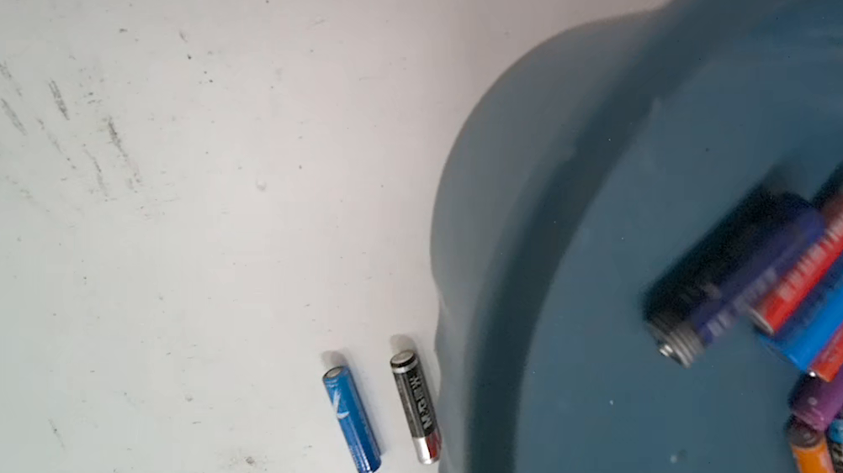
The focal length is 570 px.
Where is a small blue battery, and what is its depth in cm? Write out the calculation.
Position in the image: (338, 380)
Edges: (332, 368), (373, 472)
Span in the image = sqrt((373 - 332)^2 + (472 - 368)^2) = 112 px
Actual span: about 4.5 cm
Depth = focal length * actual span / span in the image = 570 * 4.5 / 112 = 22.9 cm
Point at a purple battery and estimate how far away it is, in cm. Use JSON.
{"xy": [820, 397], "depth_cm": 17.3}
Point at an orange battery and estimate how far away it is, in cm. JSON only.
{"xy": [809, 449], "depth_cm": 18.2}
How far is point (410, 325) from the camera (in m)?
0.214
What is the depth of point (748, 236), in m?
0.154
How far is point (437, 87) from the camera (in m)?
0.183
